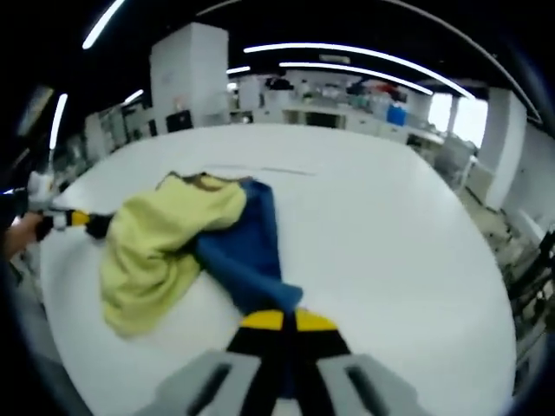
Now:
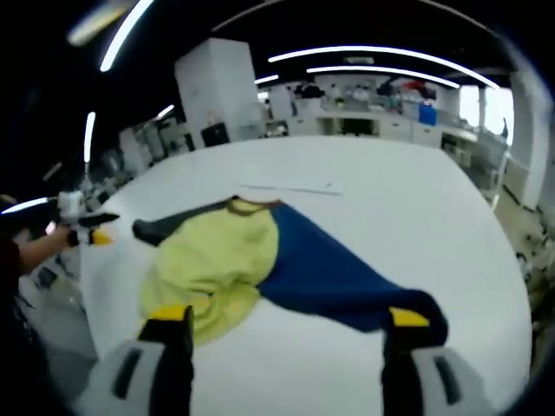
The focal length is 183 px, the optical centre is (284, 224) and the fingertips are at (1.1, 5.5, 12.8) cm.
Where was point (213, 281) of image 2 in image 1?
[170, 244]
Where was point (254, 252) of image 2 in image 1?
[218, 218]
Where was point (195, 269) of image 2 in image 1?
[154, 233]
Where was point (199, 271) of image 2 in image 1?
[157, 235]
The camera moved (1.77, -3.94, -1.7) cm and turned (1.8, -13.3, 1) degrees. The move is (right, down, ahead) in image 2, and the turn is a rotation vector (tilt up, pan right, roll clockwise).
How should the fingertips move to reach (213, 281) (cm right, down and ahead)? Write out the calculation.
In image 1: (170, 244)
Lens distortion: too large to triangulate
Depth ≈ 22.3 cm
Right of the camera ≈ -9.5 cm
Down from the camera ≈ 7.6 cm
From the fingertips = (right, down, depth) - fingertips = (-9.5, 7.6, 22.3) - (1.1, 5.5, 12.8) = (-10.6, 2.1, 9.5) cm
Is that point where the fingertips would close? no
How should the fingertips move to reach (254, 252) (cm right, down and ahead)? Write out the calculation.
In image 1: (218, 218)
Lens distortion: small
Without the rotation = (218, 218) rotated by (-1.8, 13.3, -1) degrees = (263, 225)
Parallax in y = 225 - 252 = -27 px
Pixels from centre = 225 - 224 = 1 px
Depth = (focal length * move down - pixels from centre * move ahead) / parallax = (183 * (-3.94) - 1 * (-1.7)) / (-27) = (-721.02 - (-1.7)) / (-27) = -719.32 / (-27) = 26.6 cm
Right of the camera ≈ -4.5 cm
Down from the camera ≈ 4.2 cm
From the fingertips = (right, down, depth) - fingertips = (-4.5, 4.2, 26.6) - (1.1, 5.5, 12.8) = (-5.6, -1.3, 13.8) cm
Is that point where the fingertips would close? no
